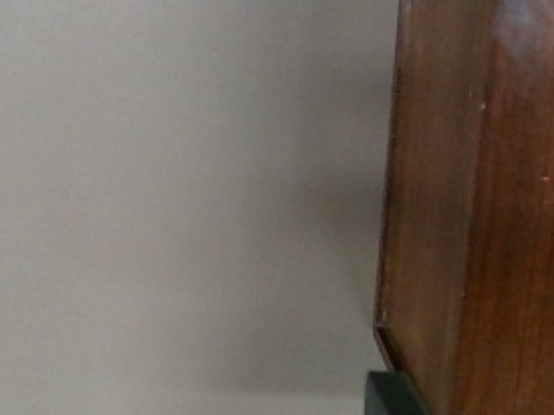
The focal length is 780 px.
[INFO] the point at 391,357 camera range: 62.4 centimeters
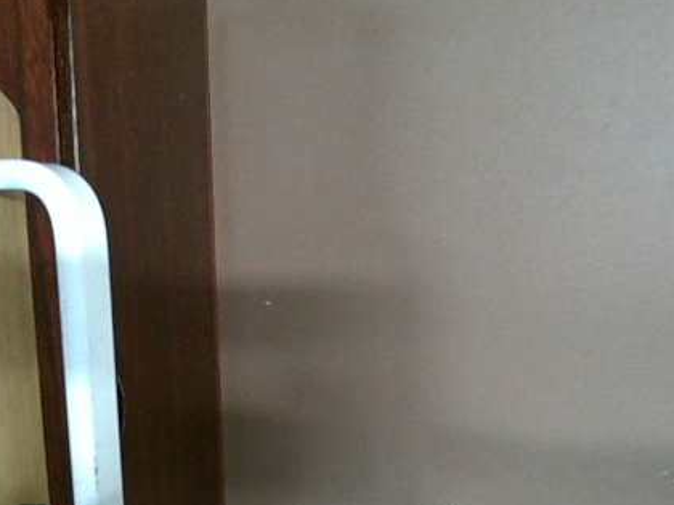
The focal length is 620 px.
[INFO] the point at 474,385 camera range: 28.1 centimeters
